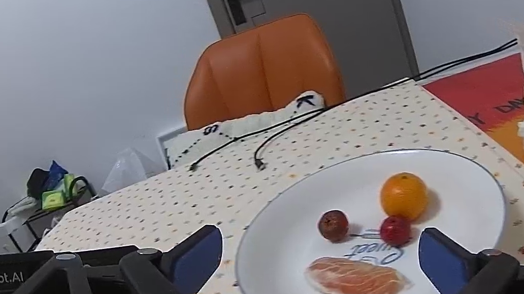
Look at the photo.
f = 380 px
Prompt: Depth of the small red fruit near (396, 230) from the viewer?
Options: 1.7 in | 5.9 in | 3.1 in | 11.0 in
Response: 11.0 in

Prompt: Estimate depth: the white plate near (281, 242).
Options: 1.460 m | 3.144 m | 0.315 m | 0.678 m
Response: 0.315 m

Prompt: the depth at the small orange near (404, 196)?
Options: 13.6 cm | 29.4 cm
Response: 29.4 cm

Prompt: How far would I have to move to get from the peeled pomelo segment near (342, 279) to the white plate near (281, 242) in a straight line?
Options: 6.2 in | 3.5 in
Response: 3.5 in

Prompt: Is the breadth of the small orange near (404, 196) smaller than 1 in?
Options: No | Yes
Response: No

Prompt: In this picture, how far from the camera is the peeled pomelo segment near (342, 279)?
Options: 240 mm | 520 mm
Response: 240 mm

